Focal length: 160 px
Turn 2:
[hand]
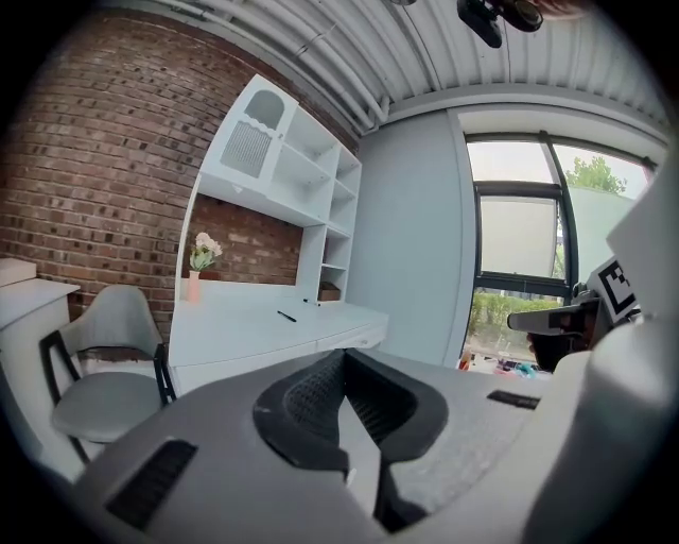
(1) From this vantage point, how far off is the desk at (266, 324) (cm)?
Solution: 51.1cm.
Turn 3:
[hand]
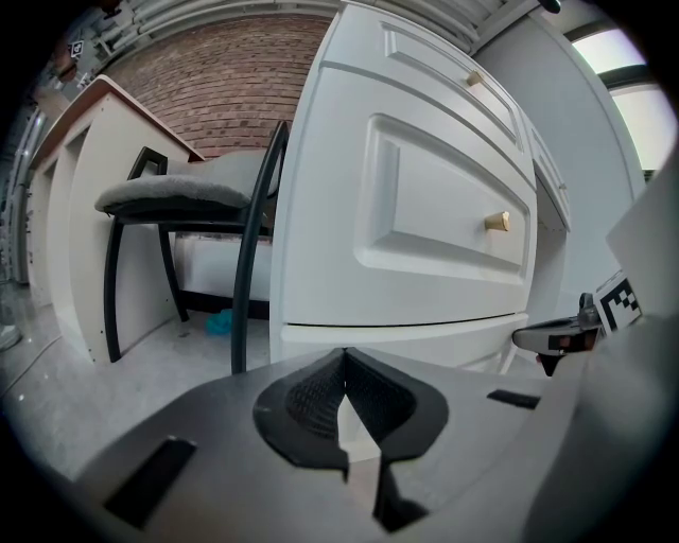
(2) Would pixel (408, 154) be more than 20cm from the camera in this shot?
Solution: Nope.
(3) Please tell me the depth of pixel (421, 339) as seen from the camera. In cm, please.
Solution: 12.8cm.
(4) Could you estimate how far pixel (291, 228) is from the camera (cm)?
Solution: 9.7cm.
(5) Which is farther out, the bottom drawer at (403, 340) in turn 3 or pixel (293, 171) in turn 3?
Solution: The bottom drawer at (403, 340) in turn 3.
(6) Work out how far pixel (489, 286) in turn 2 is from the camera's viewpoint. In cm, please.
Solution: 102.8cm.
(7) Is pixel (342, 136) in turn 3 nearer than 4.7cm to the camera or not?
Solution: Nope.
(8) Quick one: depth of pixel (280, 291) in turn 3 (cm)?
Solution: 10.2cm.
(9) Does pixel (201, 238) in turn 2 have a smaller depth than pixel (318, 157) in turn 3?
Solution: Nope.
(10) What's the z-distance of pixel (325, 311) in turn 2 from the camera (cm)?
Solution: 83.8cm.
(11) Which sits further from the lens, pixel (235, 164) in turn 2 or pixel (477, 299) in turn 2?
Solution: Pixel (477, 299) in turn 2.
